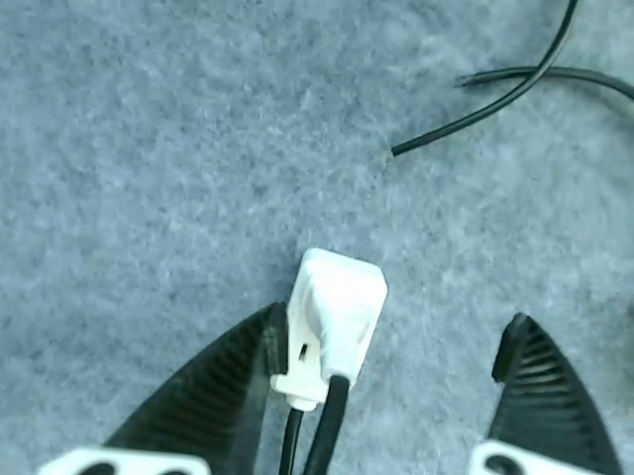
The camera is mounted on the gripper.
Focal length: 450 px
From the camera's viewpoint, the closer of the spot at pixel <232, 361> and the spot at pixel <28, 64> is the spot at pixel <232, 361>.
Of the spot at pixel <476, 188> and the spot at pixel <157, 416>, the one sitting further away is the spot at pixel <476, 188>.
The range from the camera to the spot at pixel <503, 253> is 16.2 cm.
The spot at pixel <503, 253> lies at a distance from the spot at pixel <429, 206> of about 3.2 cm.
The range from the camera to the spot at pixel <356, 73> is 15.0 cm.
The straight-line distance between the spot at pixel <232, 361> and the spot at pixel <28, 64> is 12.5 cm.
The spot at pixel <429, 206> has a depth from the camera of 15.9 cm.
